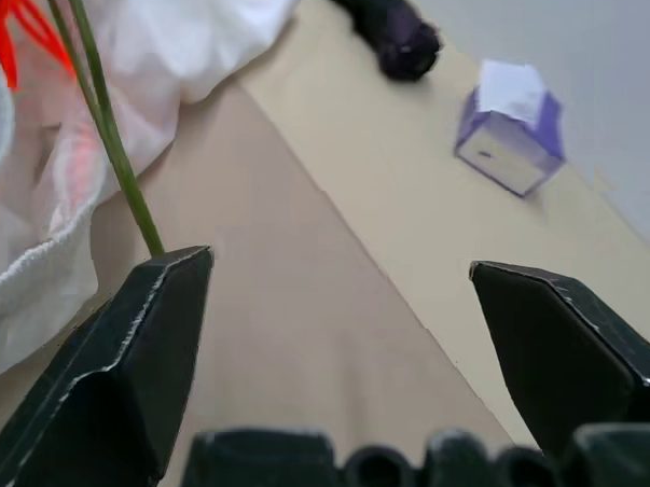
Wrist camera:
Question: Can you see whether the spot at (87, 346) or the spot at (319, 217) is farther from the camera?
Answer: The spot at (319, 217).

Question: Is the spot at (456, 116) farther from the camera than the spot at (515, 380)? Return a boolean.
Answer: True

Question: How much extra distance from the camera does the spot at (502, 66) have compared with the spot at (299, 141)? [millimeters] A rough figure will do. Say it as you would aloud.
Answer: One hundred thirty-one millimetres.

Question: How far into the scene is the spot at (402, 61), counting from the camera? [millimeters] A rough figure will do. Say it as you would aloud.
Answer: Four hundred sixty-three millimetres.

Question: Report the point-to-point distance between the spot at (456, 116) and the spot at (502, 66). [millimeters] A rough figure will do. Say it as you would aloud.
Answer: Seventy-three millimetres.

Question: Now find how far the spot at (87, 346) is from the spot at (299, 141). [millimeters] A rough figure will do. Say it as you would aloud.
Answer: Three hundred thirteen millimetres.

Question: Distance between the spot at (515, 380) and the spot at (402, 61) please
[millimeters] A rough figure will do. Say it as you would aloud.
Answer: Four hundred forty-two millimetres.

